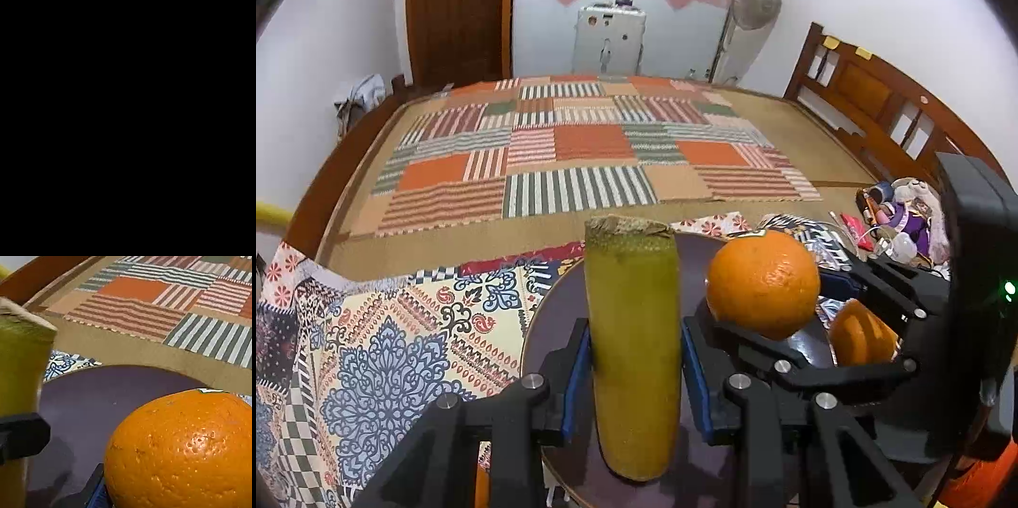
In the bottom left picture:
Does the camera see the banana near x=10, y=392 at a greater distance than pixel x=60, y=368? no
What's the camera depth reading for pixel x=109, y=291, in millimetres? 729 mm
Which is nearer to us in this shot, the large orange near x=190, y=467 or pixel x=82, y=394? the large orange near x=190, y=467
Work out how far pixel x=126, y=262 is from the camera's viewpoint. (Unit: millimetres) 865 mm
In this image, is pixel x=24, y=288 over 1000 mm away from the camera? no
I'd like to know which is nearer the camera: pixel x=125, y=296 or pixel x=218, y=467. pixel x=218, y=467
